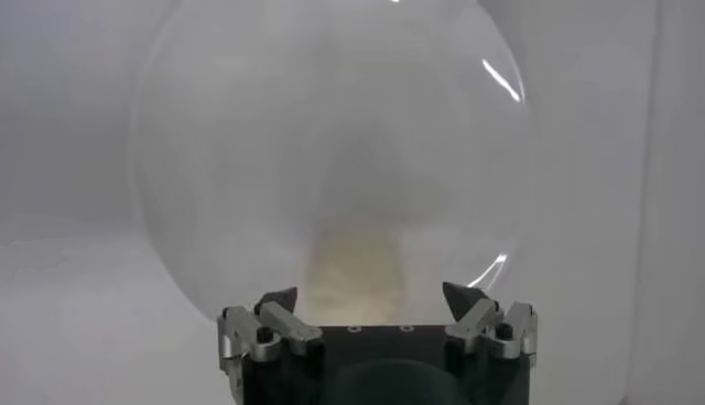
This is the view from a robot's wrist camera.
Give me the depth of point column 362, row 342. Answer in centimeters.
approximately 15.5 centimeters
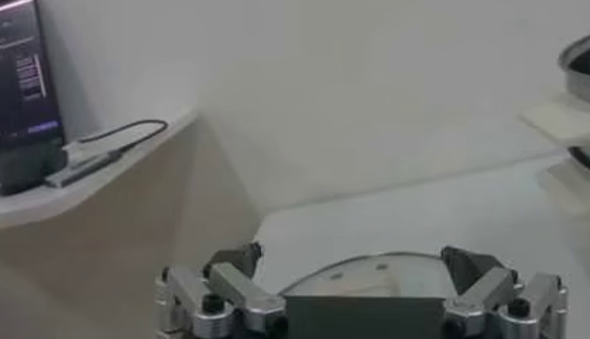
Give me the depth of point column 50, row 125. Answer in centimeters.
approximately 78.0 centimeters
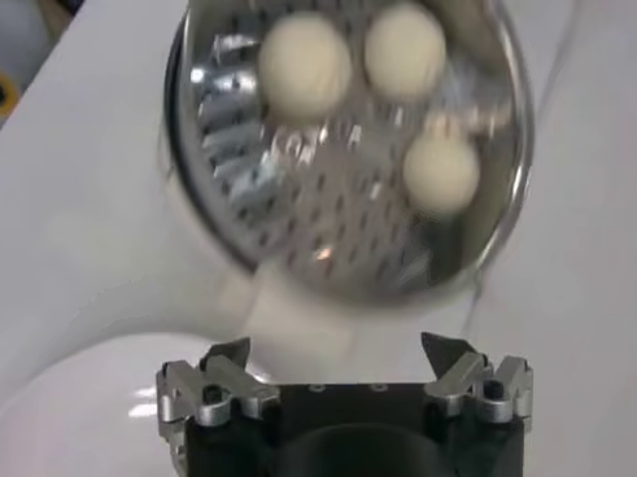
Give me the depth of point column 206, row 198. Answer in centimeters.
approximately 30.6 centimeters
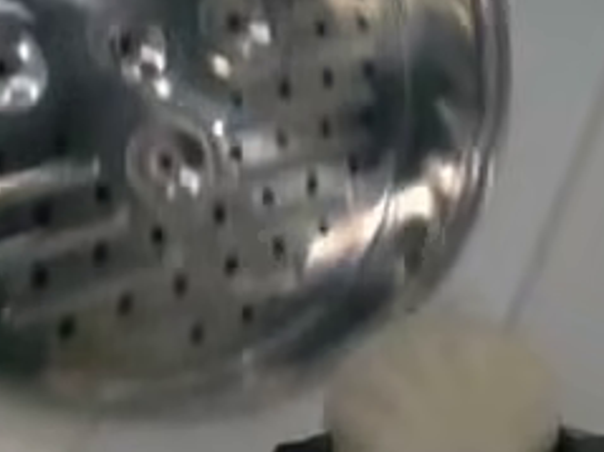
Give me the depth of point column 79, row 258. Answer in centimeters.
approximately 34.6 centimeters
